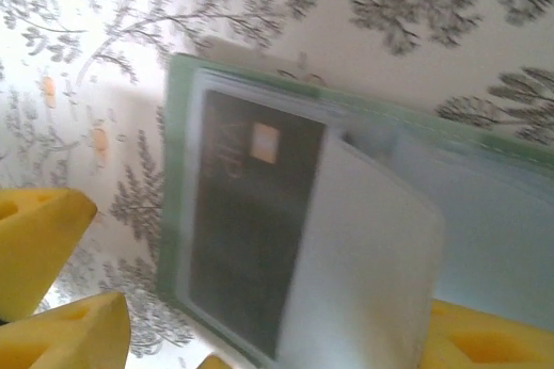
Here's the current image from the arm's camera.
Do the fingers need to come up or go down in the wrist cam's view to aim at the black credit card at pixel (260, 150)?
up

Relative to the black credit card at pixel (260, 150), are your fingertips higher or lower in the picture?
lower

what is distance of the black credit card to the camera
5.0 in

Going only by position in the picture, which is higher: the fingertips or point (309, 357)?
the fingertips

